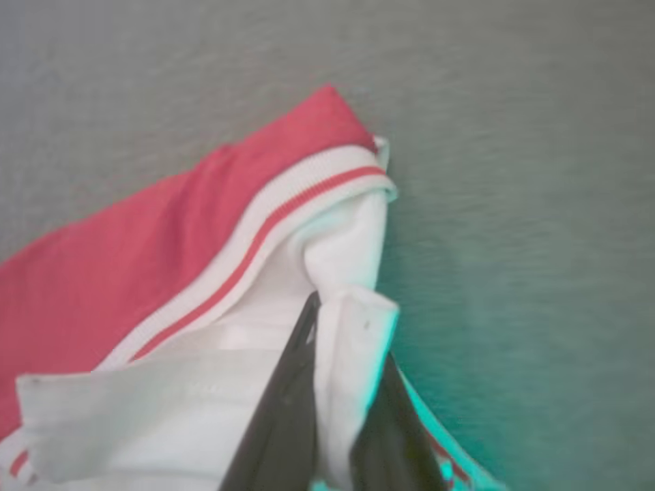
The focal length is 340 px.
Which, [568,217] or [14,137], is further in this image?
[14,137]

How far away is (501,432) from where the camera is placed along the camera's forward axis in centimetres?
11.4

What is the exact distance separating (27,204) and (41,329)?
68mm

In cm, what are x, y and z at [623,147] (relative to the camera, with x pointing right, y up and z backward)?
(11.7, 3.9, -13.1)

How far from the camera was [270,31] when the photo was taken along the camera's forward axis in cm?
17.1

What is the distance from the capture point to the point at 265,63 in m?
0.17

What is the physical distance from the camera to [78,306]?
149 millimetres

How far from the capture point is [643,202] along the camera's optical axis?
0.12m

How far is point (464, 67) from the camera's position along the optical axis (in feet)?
0.49

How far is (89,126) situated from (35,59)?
73mm

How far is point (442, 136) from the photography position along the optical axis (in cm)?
14.3

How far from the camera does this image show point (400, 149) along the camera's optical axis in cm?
14.5

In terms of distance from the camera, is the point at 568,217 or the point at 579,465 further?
the point at 568,217

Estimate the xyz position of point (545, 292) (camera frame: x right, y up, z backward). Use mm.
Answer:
(82, -17, -123)

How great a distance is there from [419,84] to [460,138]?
0.103 ft

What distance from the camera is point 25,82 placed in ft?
0.64

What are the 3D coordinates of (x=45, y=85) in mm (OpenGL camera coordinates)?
(-158, 90, -192)

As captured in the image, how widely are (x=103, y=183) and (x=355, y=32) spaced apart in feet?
0.46

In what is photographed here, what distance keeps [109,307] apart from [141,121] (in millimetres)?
93

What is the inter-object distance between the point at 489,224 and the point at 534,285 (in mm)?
29

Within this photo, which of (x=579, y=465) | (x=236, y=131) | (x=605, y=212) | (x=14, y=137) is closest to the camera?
(x=579, y=465)

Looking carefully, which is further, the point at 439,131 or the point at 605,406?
the point at 439,131

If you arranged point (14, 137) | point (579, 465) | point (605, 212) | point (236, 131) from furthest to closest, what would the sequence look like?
point (14, 137) → point (236, 131) → point (605, 212) → point (579, 465)
